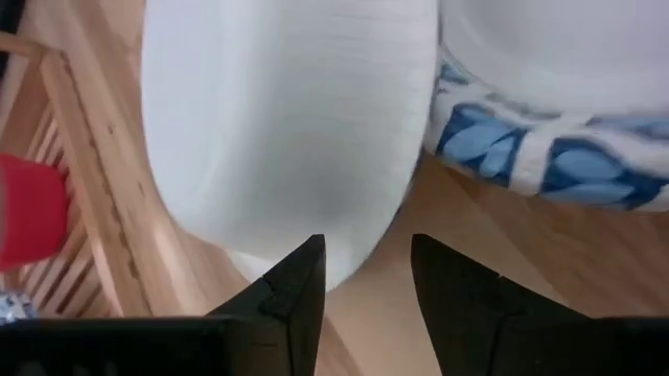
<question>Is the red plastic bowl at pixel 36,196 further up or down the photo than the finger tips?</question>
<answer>up</answer>
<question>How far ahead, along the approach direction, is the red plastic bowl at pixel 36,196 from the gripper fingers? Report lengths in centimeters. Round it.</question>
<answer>19 centimeters</answer>
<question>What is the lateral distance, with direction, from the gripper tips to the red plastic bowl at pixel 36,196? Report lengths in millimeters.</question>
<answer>left 290 millimeters</answer>
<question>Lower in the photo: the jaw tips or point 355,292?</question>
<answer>point 355,292</answer>
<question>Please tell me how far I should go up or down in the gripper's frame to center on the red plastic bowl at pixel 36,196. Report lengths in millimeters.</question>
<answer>down 55 millimeters</answer>
